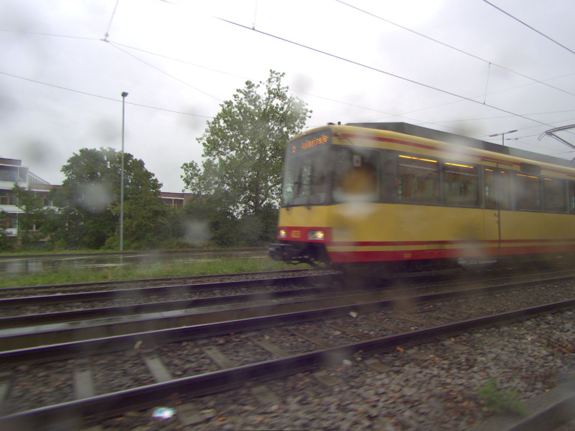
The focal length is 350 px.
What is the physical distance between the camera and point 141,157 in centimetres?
3684

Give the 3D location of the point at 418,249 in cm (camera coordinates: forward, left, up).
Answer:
(853, -311, -77)

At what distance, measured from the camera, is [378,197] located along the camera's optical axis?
8.14 meters

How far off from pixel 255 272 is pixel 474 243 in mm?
5984

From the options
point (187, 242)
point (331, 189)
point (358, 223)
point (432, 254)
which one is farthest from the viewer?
point (187, 242)

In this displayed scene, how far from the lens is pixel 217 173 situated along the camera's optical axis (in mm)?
28335

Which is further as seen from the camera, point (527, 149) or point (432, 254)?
point (527, 149)

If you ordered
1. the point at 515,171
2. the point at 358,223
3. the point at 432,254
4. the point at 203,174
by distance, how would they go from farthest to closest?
the point at 203,174, the point at 515,171, the point at 432,254, the point at 358,223

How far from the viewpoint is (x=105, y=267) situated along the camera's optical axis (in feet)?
28.9

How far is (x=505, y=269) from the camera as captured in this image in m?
11.3

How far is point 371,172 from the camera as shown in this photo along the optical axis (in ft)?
26.4

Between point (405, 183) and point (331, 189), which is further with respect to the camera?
point (331, 189)

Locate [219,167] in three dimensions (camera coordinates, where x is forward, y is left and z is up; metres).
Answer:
(26.27, 5.11, 3.47)

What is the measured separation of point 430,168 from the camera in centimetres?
898

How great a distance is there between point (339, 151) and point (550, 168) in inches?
336

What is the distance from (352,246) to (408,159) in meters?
2.35

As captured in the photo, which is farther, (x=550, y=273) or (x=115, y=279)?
(x=550, y=273)

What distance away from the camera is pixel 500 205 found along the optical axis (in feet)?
34.3

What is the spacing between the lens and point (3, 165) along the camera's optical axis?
2504 inches

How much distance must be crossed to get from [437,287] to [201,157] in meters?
22.3

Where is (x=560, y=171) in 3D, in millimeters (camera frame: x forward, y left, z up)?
(12770, -9533, 1492)

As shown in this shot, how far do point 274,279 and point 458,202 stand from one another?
5.18m

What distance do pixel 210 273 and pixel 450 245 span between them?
6186 mm
